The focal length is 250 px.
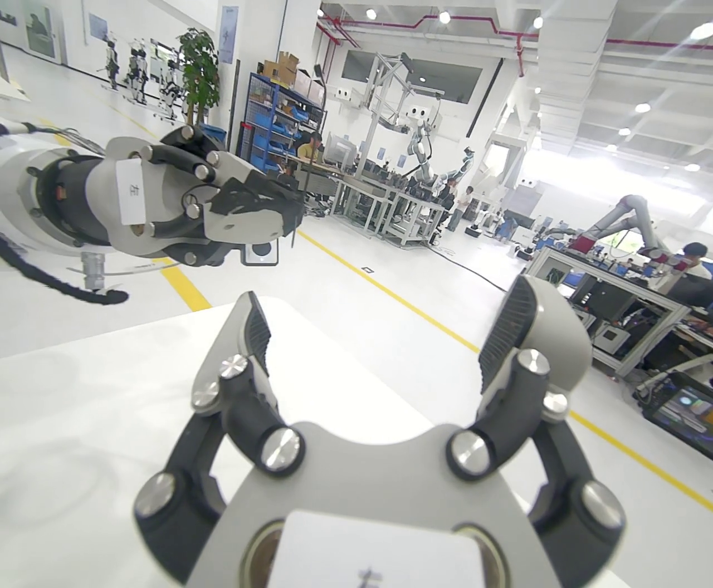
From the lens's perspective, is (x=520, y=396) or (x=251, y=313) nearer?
(x=520, y=396)

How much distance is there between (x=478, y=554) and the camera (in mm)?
41

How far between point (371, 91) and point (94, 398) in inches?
180.95

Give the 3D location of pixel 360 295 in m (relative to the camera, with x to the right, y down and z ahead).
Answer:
(-0.159, 0.187, 2.243)

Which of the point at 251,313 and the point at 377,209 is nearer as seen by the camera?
the point at 251,313

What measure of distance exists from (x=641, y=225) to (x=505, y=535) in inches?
147.25

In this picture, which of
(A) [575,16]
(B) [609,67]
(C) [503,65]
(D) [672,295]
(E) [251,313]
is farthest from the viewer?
(C) [503,65]

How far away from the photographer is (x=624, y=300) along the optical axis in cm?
259.0

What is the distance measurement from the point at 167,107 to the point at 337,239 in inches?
196.29

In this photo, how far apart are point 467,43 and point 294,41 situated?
368.7cm

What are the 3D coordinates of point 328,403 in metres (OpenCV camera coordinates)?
(-0.084, 0.222, 0.425)

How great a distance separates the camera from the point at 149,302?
4.430 ft

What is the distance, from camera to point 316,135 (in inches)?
162.66

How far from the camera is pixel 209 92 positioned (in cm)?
432.0

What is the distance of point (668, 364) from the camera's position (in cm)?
235.3

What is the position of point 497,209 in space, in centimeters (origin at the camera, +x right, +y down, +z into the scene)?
(305.4, -168.3, 629.5)

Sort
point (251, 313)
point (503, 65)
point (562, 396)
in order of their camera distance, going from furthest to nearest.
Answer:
point (503, 65) > point (251, 313) > point (562, 396)

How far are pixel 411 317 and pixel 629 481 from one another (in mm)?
1629

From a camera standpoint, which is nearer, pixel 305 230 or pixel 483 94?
pixel 305 230

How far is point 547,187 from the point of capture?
5.90 meters

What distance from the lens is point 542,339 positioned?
0.244ft

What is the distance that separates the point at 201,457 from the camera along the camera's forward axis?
63 mm

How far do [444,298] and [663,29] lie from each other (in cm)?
517.8
